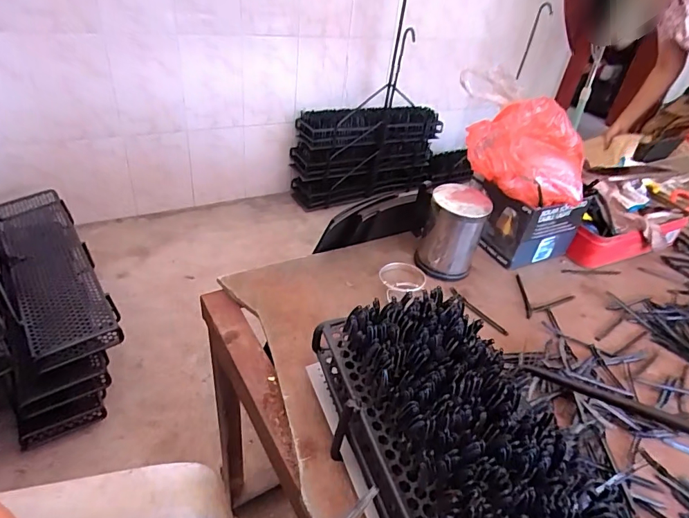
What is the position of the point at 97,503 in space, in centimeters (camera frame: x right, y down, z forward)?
(-15.9, 15.7, 28.4)

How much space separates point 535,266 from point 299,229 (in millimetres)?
1111

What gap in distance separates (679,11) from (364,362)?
1632 mm

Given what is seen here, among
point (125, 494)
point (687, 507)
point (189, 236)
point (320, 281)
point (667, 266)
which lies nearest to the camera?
point (125, 494)

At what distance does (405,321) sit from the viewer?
1.268 ft

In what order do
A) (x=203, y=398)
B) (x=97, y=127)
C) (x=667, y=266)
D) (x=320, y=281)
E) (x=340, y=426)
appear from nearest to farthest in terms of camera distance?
(x=340, y=426), (x=320, y=281), (x=667, y=266), (x=203, y=398), (x=97, y=127)

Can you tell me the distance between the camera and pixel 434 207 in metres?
0.604

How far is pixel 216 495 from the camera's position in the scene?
12.40 inches

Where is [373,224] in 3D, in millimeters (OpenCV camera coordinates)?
(44, -52, 664)

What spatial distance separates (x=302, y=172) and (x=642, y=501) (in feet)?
4.804

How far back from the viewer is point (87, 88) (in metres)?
1.193

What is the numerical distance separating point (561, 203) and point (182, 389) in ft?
2.952

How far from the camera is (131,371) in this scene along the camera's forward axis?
42.10 inches

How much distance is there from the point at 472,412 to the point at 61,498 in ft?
0.910

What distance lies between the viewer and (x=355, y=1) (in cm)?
142.6

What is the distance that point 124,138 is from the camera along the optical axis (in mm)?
1356

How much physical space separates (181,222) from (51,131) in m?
0.446

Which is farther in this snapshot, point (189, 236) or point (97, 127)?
point (189, 236)

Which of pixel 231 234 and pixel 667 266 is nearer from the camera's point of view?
pixel 667 266

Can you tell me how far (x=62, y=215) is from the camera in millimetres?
1095

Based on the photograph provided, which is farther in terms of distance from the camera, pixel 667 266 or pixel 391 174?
pixel 391 174

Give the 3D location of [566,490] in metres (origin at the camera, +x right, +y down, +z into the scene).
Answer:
(0.140, 0.146, 0.279)

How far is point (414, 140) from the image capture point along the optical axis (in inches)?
69.95
